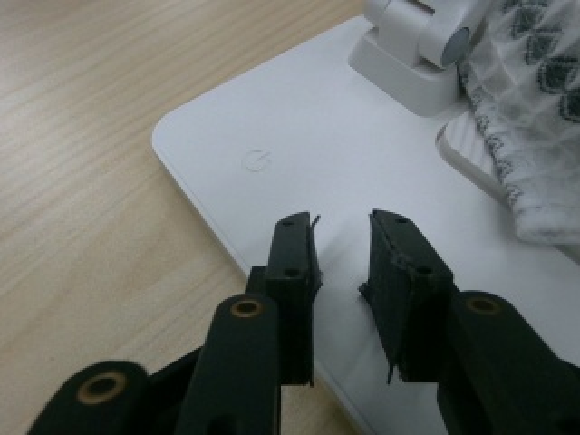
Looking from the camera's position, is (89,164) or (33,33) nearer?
(89,164)

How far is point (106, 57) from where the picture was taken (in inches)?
7.95

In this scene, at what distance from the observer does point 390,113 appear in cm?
14.6

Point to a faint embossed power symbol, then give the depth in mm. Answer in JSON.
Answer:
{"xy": [256, 162], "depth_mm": 139}

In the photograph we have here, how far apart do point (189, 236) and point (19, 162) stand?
0.274 ft

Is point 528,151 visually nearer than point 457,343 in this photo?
No

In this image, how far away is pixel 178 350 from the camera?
119mm

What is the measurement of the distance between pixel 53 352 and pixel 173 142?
7.8 cm

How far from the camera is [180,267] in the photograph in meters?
0.134

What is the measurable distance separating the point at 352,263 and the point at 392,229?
0.028 metres

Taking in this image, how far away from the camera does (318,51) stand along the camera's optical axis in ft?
0.551

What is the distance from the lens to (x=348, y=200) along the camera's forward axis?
0.417 ft

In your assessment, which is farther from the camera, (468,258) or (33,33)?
(33,33)

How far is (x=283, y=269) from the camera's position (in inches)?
2.97

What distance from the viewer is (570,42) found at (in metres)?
0.100

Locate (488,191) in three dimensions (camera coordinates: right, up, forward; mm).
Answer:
(64, 9, 123)

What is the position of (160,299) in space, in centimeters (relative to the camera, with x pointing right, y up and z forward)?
(-4.1, -2.6, 12.8)

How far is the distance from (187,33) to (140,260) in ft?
0.440
